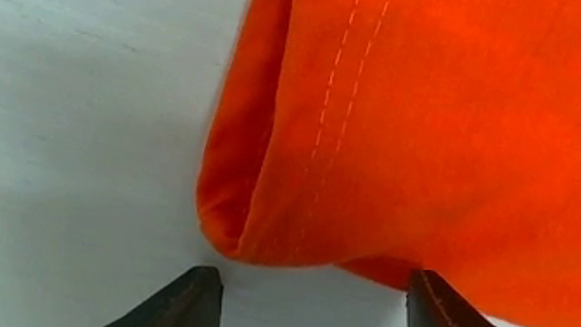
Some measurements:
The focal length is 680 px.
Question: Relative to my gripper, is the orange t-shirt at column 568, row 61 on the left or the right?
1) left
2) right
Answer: 2)

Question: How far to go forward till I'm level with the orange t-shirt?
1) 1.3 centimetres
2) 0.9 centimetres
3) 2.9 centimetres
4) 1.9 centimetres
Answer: 3)

